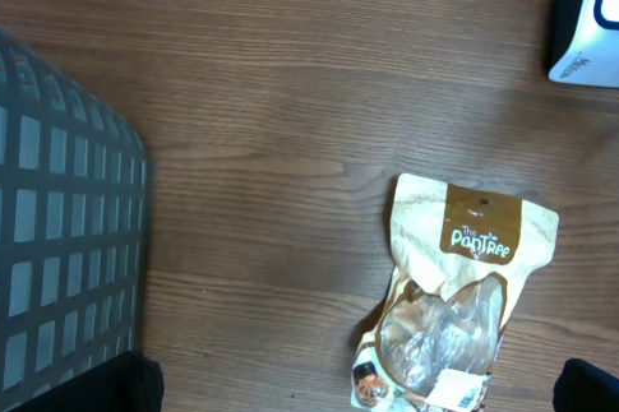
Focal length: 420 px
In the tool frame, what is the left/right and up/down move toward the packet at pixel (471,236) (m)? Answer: right: 0.100 meters; down: 0.086 meters
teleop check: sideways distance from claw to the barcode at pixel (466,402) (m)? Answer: right: 0.103 meters
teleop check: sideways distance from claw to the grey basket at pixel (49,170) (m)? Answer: left: 0.161 meters
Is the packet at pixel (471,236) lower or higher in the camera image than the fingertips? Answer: higher
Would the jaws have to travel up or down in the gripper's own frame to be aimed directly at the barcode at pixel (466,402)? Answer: down
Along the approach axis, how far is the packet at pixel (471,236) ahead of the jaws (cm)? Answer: around 24.0 centimeters
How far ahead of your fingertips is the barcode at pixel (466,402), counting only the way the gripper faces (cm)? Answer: around 19.5 centimeters
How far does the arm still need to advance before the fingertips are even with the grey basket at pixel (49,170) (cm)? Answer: around 14.0 centimeters
